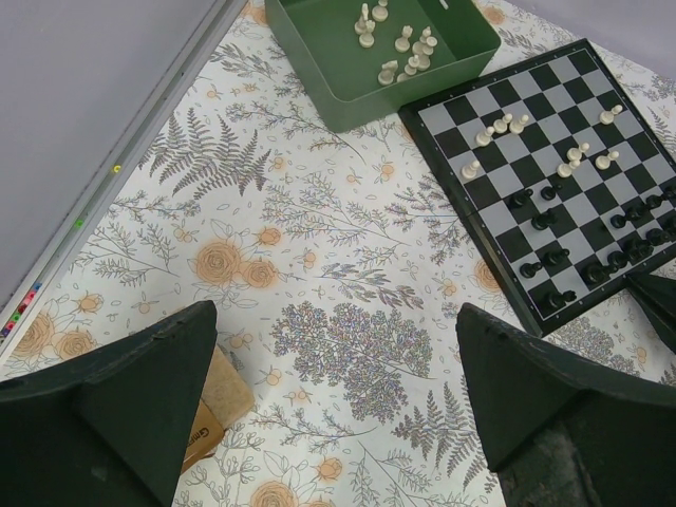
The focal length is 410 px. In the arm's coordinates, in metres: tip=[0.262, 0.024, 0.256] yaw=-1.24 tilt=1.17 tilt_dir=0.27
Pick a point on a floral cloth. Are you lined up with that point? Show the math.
Floral cloth: at (334, 258)
Spot straight below the gripper: (299, 355)
Offset right in the image ≈ 0.031 m
Offset up in the image ≈ 0.095 m
Image right, in the arm's axes = (cos(yaw), sin(yaw)) = (cos(-1.24), sin(-1.24)) = (0.325, -0.946)
Image up, in the arm's axes = (-sin(yaw), cos(yaw)) = (0.946, 0.325)
Move = offset right · image right + offset up · image up = 0.031 · (0.325, -0.946) + 0.095 · (0.946, 0.325) = (0.100, 0.002) m
New position = tip + move = (0.262, 0.024) + (0.100, 0.002) = (0.362, 0.026) m
Distance to move = √(0.100² + 0.002²) = 0.100 m
Lined up (within 0.02 m)? 0.100 ≥ 0.02, so no
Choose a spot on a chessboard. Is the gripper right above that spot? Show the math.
Chessboard: at (555, 269)
Spot straight below the gripper: (299, 355)
Offset right in the image ≈ 0.260 m
Offset up in the image ≈ 0.089 m
Image right, in the arm's axes = (cos(yaw), sin(yaw)) = (cos(-1.24), sin(-1.24)) = (0.325, -0.946)
Image up, in the arm's axes = (-sin(yaw), cos(yaw)) = (0.946, 0.325)
Move = offset right · image right + offset up · image up = 0.260 · (0.325, -0.946) + 0.089 · (0.946, 0.325) = (0.169, -0.217) m
New position = tip + move = (0.262, 0.024) + (0.169, -0.217) = (0.431, -0.193) m
Distance to move = √(0.169² + (-0.217)²) = 0.275 m
Lined up (within 0.02 m)? 0.275 ≥ 0.02, so no
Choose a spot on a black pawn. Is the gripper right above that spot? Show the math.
Black pawn: at (529, 269)
Spot straight below the gripper: (299, 355)
Offset right in the image ≈ 0.228 m
Offset up in the image ≈ 0.086 m
Image right, in the arm's axes = (cos(yaw), sin(yaw)) = (cos(-1.24), sin(-1.24)) = (0.325, -0.946)
Image up, in the arm's axes = (-sin(yaw), cos(yaw)) = (0.946, 0.325)
Move = offset right · image right + offset up · image up = 0.228 · (0.325, -0.946) + 0.086 · (0.946, 0.325) = (0.155, -0.188) m
New position = tip + move = (0.262, 0.024) + (0.155, -0.188) = (0.417, -0.164) m
Distance to move = √(0.155² + (-0.188)²) = 0.244 m
Lined up (within 0.02 m)? 0.244 ≥ 0.02, so no
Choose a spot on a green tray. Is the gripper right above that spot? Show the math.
Green tray: at (336, 71)
Spot straight below the gripper: (299, 355)
Offset right in the image ≈ 0.030 m
Offset up in the image ≈ 0.318 m
Image right, in the arm's axes = (cos(yaw), sin(yaw)) = (cos(-1.24), sin(-1.24)) = (0.325, -0.946)
Image up, in the arm's axes = (-sin(yaw), cos(yaw)) = (0.946, 0.325)
Move = offset right · image right + offset up · image up = 0.030 · (0.325, -0.946) + 0.318 · (0.946, 0.325) = (0.311, 0.075) m
New position = tip + move = (0.262, 0.024) + (0.311, 0.075) = (0.573, 0.099) m
Distance to move = √(0.311² + 0.075²) = 0.320 m
Lined up (within 0.02 m)? 0.320 ≥ 0.02, so no
